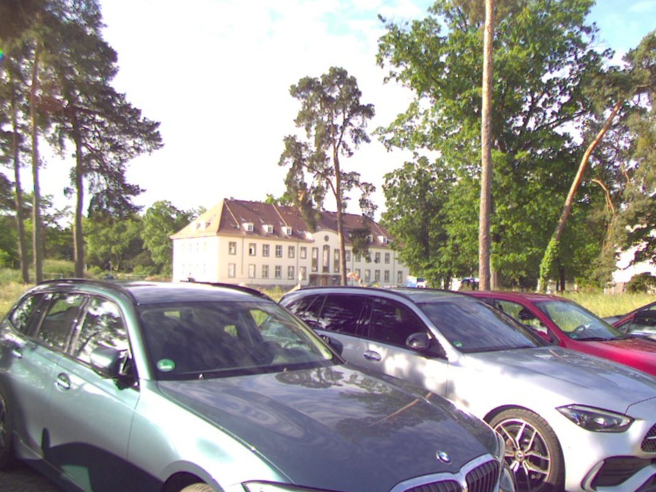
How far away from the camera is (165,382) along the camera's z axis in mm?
5437

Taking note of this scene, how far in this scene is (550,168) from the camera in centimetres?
5155

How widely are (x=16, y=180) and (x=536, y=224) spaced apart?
1511 inches

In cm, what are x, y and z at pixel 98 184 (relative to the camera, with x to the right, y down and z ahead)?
(-1761, -447, 4853)

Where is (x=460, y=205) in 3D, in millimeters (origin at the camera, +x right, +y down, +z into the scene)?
(10984, -3197, 51834)

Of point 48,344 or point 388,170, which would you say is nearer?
point 48,344

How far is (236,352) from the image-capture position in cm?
498

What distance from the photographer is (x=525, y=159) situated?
49953 millimetres

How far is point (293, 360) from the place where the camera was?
4.02 metres

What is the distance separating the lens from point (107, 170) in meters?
47.3

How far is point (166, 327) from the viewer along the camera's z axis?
567 centimetres

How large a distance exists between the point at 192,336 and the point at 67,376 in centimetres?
117

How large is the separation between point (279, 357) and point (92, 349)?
1.21m

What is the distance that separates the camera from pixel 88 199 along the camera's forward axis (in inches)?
1865

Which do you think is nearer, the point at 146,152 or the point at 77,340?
the point at 77,340

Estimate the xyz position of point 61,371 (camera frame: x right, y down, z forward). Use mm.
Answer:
(-1666, 760, 3897)

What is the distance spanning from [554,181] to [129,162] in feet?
116

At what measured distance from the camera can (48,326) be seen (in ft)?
14.6

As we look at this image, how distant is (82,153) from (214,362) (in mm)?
42084

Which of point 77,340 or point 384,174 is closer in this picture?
point 77,340

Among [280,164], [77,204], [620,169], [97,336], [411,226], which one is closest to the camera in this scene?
[97,336]

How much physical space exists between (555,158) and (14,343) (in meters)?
50.3

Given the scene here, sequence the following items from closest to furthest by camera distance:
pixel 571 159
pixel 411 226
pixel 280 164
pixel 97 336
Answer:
1. pixel 97 336
2. pixel 571 159
3. pixel 280 164
4. pixel 411 226
